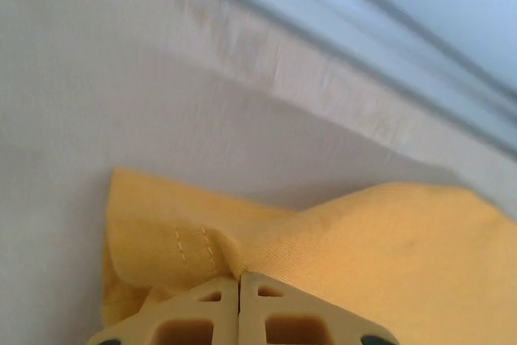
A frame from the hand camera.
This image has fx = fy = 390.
Input: What distance lies between the shirt located at [397, 253] and the tips of the gripper, in inches?
Output: Approximately 5.0 in.
